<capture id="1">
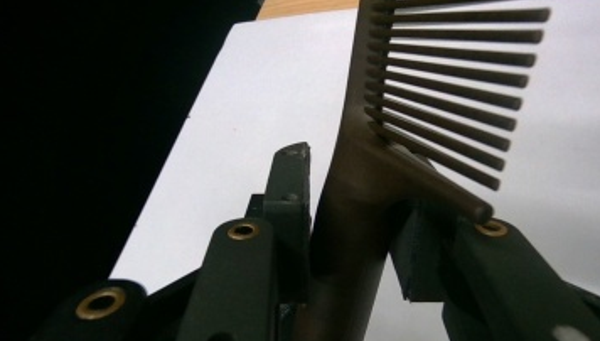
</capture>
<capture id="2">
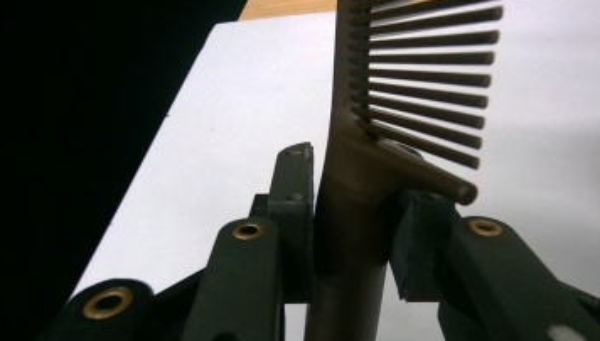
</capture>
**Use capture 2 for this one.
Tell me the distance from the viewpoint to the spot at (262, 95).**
0.339 metres.

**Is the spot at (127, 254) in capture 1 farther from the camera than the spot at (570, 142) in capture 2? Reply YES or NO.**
YES.

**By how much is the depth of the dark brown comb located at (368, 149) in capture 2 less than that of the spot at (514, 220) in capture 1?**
0.109 metres.

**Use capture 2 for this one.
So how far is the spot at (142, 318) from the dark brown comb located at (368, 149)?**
0.056 metres.

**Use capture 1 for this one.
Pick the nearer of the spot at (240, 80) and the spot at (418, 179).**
The spot at (418, 179).

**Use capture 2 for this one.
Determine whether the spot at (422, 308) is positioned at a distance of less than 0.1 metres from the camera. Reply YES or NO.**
NO.

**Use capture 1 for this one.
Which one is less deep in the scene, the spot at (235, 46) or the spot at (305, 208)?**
The spot at (305, 208).

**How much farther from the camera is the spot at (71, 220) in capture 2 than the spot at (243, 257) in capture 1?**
0.774 metres.

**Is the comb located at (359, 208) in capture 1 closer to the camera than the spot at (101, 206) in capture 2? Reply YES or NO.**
YES.

